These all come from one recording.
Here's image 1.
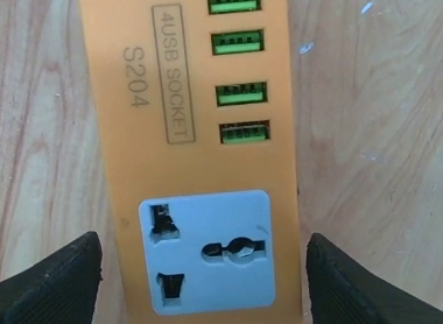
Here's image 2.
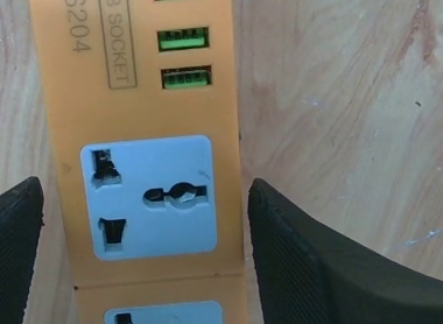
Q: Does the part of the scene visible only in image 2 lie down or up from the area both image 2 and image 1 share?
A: down
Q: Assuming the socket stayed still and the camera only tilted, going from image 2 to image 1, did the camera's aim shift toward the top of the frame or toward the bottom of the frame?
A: toward the top of the frame
